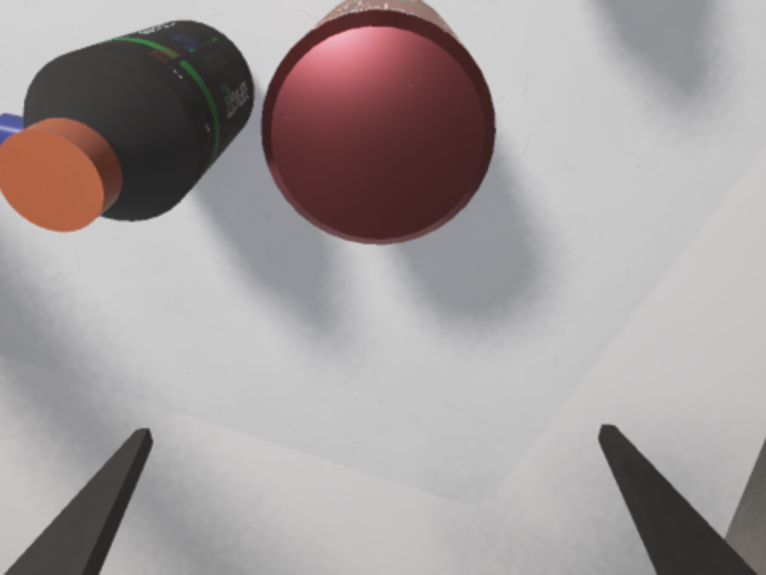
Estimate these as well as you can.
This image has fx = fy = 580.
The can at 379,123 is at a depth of 176 mm.
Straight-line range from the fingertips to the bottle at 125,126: 122 mm.
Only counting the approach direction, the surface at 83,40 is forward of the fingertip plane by 203 mm.
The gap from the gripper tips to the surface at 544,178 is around 213 mm.
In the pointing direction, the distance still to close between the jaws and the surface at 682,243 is 190 mm.
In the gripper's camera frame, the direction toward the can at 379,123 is up.
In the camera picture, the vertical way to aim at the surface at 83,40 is up.
